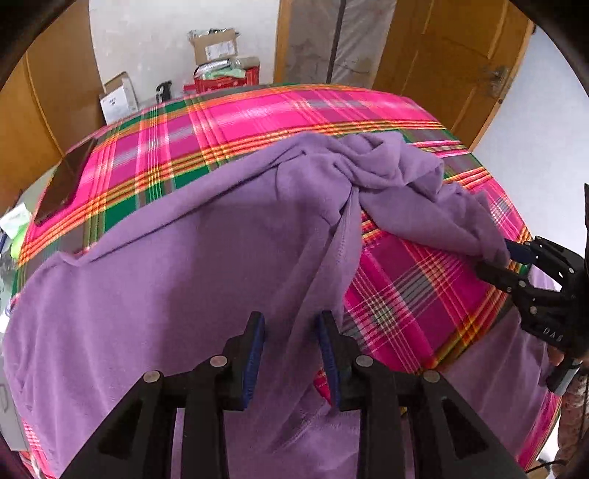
Depth estimate for point x=142, y=136, please.
A. 40.8 inches
B. 8.7 inches
C. 14.5 inches
D. 24.4 inches
Answer:
B
Point x=430, y=379 is how far from the camera?
A. 2.4 inches
B. 3.4 inches
Answer:
A
Need depth of the red box at x=225, y=81 from the camera.
A. 117.4 inches
B. 57.0 inches
C. 241.7 inches
D. 27.7 inches
Answer:
D
What depth does the camera see point x=130, y=129 at?
A. 17.8 inches
B. 9.0 inches
C. 4.6 inches
Answer:
B
How much farther away does point x=473, y=238 sit than point x=138, y=338?
A. 1.6 inches
B. 0.8 inches
Answer:
A
